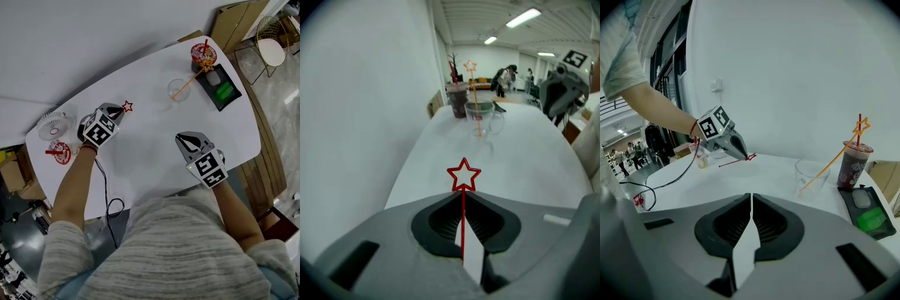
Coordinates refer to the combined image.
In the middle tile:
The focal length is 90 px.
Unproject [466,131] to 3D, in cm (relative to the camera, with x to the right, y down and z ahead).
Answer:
(5.7, -6.3, 30.0)

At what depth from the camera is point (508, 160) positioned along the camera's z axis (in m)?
0.196

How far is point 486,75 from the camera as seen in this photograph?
12.472 feet

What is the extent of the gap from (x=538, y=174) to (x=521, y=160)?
0.185ft

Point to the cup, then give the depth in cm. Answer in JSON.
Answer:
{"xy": [481, 118], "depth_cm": 20.3}

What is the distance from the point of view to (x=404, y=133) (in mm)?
433

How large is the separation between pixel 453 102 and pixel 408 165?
0.907ft

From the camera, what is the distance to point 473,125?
0.238m

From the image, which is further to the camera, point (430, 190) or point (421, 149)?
point (421, 149)

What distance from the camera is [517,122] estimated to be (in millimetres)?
288

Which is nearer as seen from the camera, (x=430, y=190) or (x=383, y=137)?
(x=430, y=190)

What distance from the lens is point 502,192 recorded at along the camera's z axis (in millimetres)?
152

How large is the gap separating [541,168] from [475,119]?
0.717 ft

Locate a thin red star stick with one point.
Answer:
(463,211)

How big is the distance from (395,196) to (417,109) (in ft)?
1.798

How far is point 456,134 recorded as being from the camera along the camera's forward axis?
0.303 metres

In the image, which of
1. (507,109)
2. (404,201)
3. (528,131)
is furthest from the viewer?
(507,109)

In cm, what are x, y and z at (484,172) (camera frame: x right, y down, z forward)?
(7.9, 5.2, 19.3)

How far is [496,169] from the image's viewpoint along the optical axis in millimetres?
189
